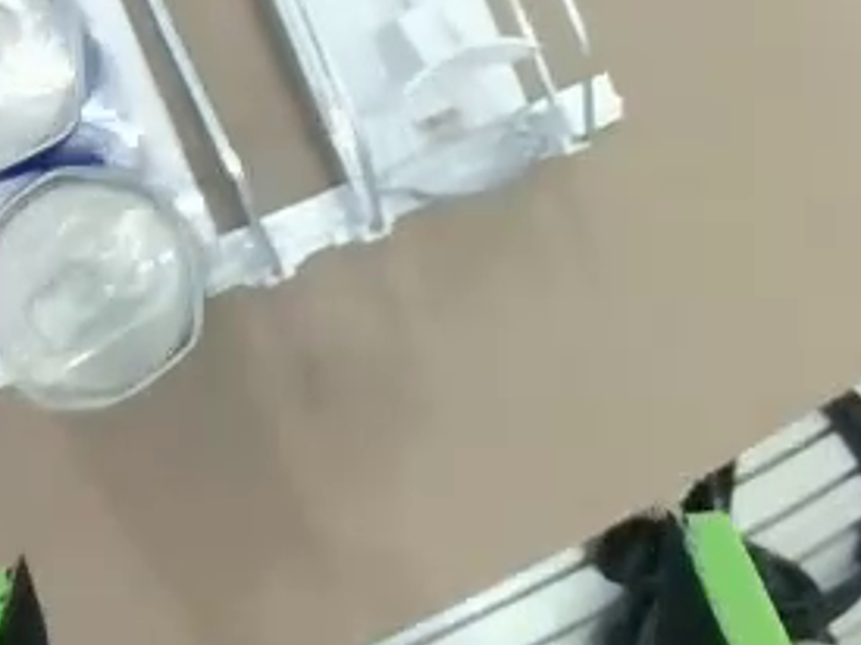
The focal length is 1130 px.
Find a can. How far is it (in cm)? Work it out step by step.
Position in the image: (92, 267)
Edge pixels: (30, 187), (148, 382)
Size in the image = √((148 − 30)² + (382 − 187)²) = 228 px
Actual size ≈ 5.0 cm
Distance from the camera = focal length × actual size / size in the image = 1130 × 5.0 / 228 = 24.8 cm
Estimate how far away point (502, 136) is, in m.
0.37
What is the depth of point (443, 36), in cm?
37.8
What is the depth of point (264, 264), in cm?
38.1
